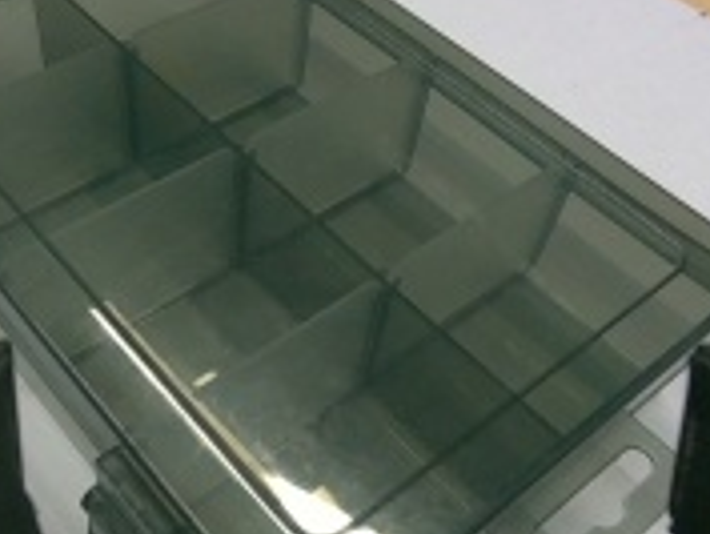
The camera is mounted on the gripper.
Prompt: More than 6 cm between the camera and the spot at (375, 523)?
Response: yes

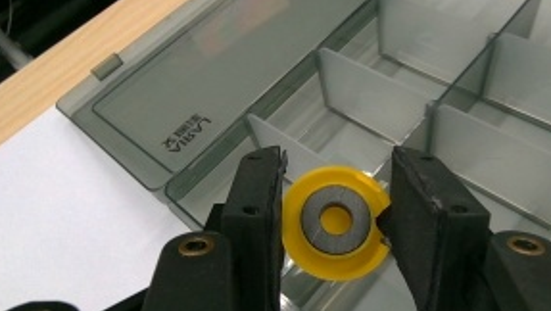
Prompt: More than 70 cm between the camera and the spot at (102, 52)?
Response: no

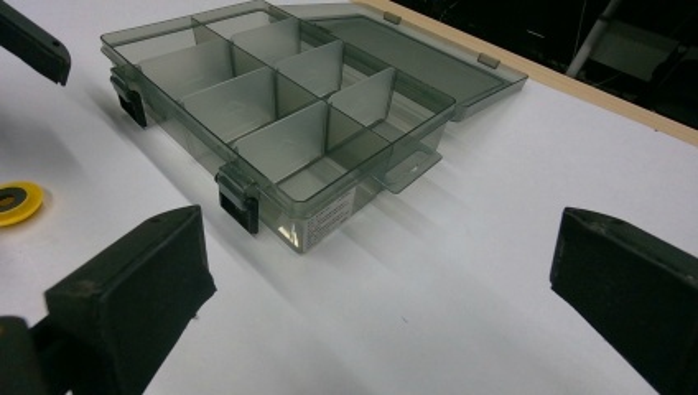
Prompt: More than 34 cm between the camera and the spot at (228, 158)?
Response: no

